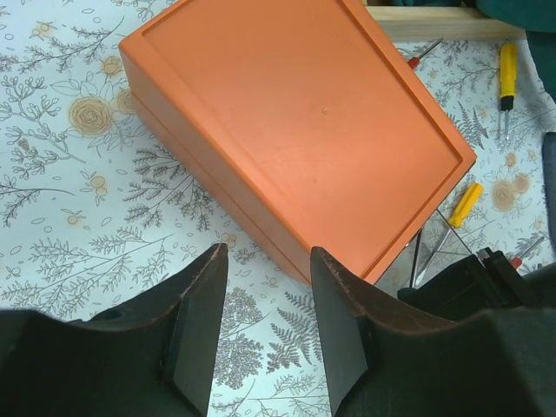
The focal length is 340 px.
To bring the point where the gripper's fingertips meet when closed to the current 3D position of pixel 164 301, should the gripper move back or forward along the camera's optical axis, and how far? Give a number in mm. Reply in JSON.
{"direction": "back", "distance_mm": 65}

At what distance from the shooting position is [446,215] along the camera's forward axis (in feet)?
1.48

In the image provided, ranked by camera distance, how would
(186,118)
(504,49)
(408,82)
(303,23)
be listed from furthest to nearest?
(504,49) → (408,82) → (303,23) → (186,118)

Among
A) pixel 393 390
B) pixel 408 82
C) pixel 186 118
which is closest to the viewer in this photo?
pixel 393 390

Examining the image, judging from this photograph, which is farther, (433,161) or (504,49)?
(504,49)

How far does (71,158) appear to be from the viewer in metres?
0.33

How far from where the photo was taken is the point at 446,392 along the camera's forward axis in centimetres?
4.2

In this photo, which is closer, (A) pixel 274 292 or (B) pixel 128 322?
(B) pixel 128 322

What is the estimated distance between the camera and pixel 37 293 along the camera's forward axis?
1.021 feet

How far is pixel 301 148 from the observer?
237 mm

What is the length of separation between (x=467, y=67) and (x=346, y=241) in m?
0.39

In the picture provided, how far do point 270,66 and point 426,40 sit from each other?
326mm

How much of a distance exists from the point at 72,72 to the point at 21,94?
0.05 metres

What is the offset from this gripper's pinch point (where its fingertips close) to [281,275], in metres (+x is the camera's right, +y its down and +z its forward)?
(0.012, 0.053, 0.230)

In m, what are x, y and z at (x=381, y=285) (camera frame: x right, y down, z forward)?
(0.135, 0.090, 0.416)

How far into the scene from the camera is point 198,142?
0.764 feet

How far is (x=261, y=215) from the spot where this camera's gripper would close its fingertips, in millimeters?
106

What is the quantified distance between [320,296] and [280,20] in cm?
20.2

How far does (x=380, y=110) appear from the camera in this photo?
10.15 inches

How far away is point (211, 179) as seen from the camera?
0.960ft

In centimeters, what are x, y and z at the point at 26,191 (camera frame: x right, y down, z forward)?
(-22.7, -1.9, 31.3)

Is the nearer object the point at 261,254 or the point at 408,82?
the point at 408,82

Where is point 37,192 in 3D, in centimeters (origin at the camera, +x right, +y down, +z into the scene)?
(-21.8, -1.8, 31.5)

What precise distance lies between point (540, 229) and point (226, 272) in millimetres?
547

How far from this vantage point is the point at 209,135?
21.6 cm

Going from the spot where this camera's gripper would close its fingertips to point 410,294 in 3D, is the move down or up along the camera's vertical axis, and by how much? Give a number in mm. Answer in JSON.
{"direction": "down", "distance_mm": 58}

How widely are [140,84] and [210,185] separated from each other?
0.364 ft
